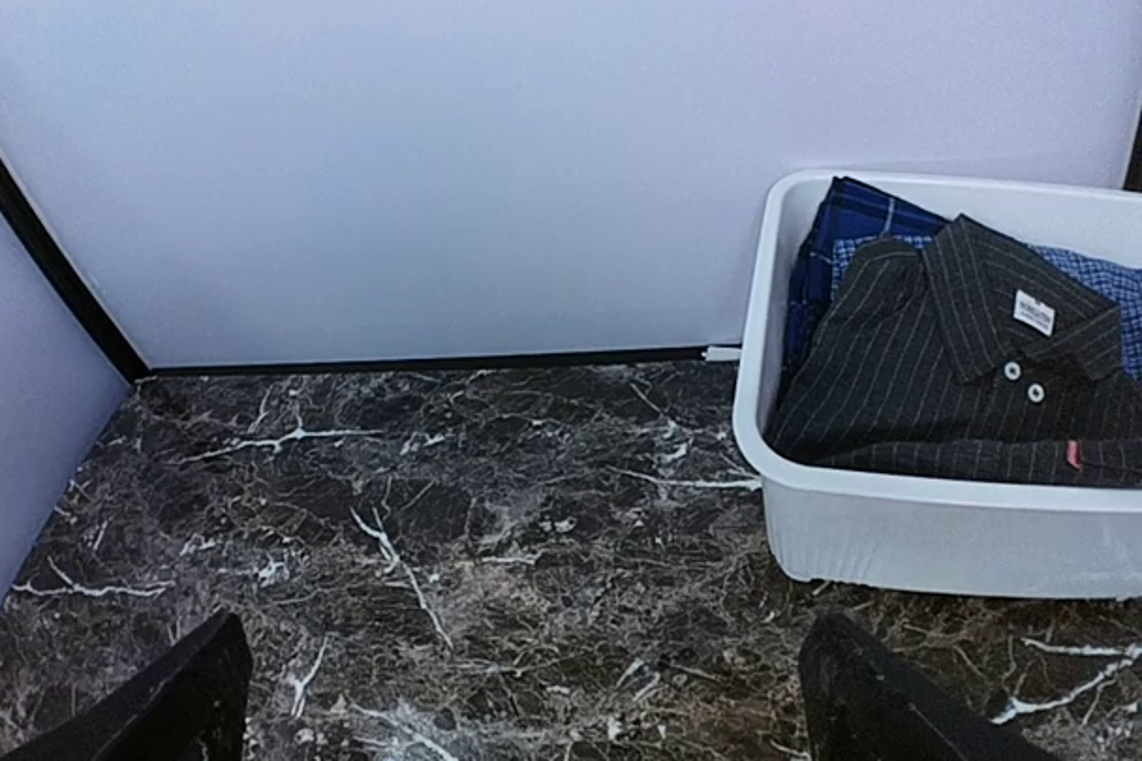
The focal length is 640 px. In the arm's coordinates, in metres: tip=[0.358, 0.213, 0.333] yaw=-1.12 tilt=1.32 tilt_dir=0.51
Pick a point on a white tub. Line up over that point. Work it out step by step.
White tub: at (917, 527)
Where the gripper would land: below the image
Error right in the image ≈ 0.156 m
Error up in the image ≈ 0.107 m
Image right, in the arm's axes = (cos(yaw), sin(yaw)) = (cos(-1.12), sin(-1.12)) = (0.436, -0.900)
Image up, in the arm's axes = (-sin(yaw), cos(yaw)) = (0.900, 0.436)
Move = error right · image right + error up · image up = 0.156 · (0.436, -0.900) + 0.107 · (0.900, 0.436) = (0.164, -0.094) m
Target = tip + move = (0.358, 0.213) + (0.164, -0.094) = (0.522, 0.119) m
Distance to move = √(0.164² + (-0.094)²) = 0.189 m
Lined up before moving (within 0.02 m)? 0.189 ≥ 0.02, so no
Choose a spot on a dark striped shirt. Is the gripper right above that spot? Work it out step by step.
Dark striped shirt: at (962, 367)
Where the gripper would land: below the image
Error right in the image ≈ 0.233 m
Error up in the image ≈ 0.207 m
Image right, in the arm's axes = (cos(yaw), sin(yaw)) = (cos(-1.12), sin(-1.12)) = (0.436, -0.900)
Image up, in the arm's axes = (-sin(yaw), cos(yaw)) = (0.900, 0.436)
Move = error right · image right + error up · image up = 0.233 · (0.436, -0.900) + 0.207 · (0.900, 0.436) = (0.288, -0.119) m
Target = tip + move = (0.358, 0.213) + (0.288, -0.119) = (0.646, 0.094) m
Distance to move = √(0.288² + (-0.119)²) = 0.312 m
Lined up (within 0.02 m)? 0.312 ≥ 0.02, so no
